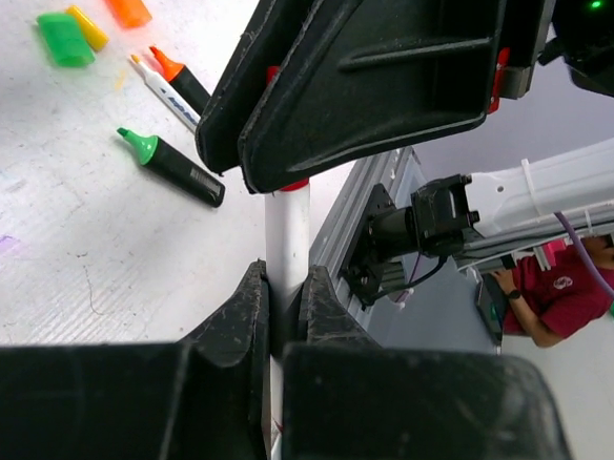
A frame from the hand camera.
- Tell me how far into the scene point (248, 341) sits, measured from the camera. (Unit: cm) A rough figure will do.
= 8
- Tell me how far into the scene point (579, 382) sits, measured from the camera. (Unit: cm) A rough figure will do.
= 224
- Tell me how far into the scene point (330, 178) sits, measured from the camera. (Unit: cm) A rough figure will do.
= 53
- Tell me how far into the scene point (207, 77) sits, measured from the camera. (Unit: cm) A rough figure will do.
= 39
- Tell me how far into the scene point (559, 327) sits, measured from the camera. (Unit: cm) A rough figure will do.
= 183
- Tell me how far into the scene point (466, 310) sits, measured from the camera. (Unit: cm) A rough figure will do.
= 84
